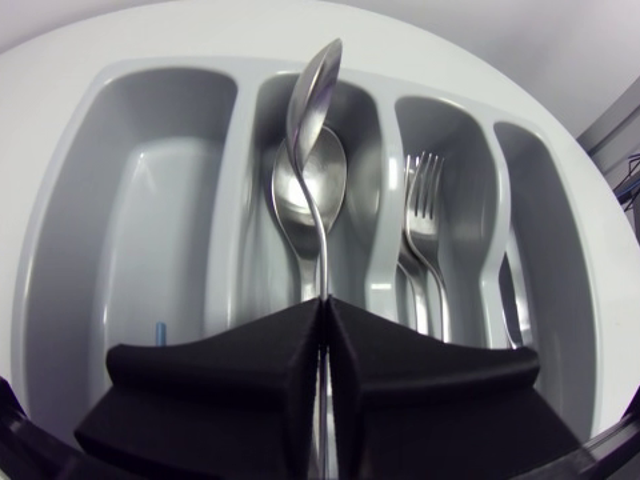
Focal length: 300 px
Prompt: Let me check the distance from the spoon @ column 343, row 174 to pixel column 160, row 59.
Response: ~11.6 centimeters

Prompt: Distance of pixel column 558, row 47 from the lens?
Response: Depth: 34.7 centimeters.

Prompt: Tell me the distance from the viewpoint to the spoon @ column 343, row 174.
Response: The depth is 15.8 centimeters.

